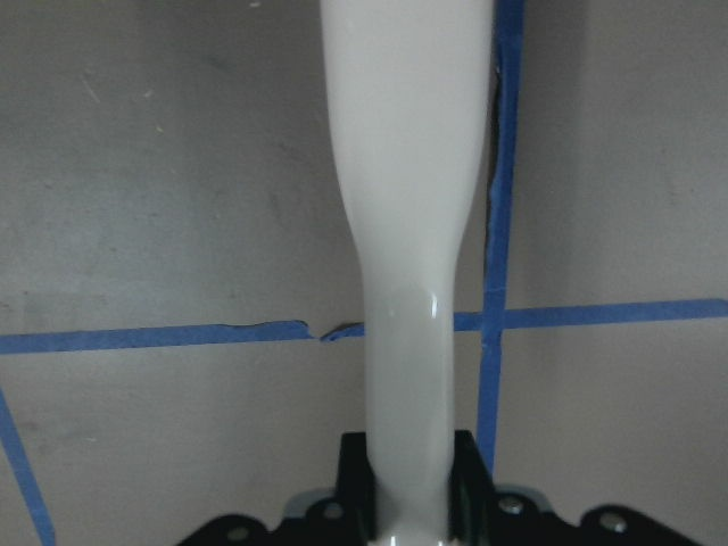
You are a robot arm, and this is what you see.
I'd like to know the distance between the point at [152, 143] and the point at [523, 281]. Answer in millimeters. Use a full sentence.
The distance of the point at [152, 143] from the point at [523, 281] is about 164 millimetres.

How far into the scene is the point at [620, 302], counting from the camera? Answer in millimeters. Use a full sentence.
Measured from the camera, the point at [620, 302] is 237 millimetres away.

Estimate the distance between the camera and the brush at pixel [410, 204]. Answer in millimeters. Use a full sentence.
The brush at pixel [410, 204] appears at a camera distance of 137 millimetres.

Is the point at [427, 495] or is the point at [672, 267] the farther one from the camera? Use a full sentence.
Of the point at [427, 495] and the point at [672, 267], the one sitting further away is the point at [672, 267].

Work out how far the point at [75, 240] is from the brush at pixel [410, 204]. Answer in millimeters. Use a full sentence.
The point at [75, 240] and the brush at pixel [410, 204] are 158 millimetres apart.

